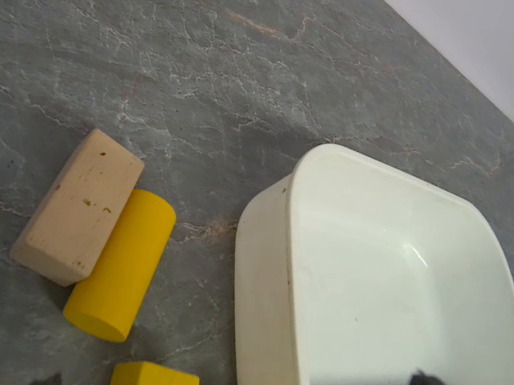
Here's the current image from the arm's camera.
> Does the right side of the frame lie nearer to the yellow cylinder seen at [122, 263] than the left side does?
No.
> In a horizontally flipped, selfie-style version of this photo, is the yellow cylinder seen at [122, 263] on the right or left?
Right.
